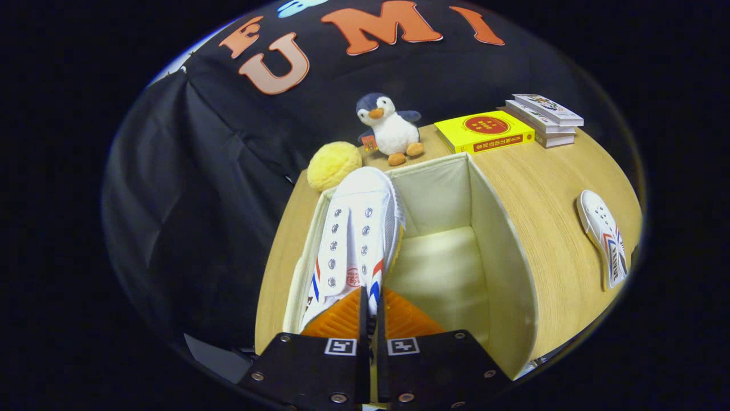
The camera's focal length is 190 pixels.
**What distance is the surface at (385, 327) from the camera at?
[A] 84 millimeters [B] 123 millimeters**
A

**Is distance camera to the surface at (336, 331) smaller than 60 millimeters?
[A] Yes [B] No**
B

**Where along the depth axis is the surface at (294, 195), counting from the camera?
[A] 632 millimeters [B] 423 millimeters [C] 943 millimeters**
A

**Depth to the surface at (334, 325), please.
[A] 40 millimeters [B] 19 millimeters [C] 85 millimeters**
C

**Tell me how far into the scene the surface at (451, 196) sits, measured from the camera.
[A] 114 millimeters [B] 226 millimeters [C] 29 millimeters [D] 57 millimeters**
B

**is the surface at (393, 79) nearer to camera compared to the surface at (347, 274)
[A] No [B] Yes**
A

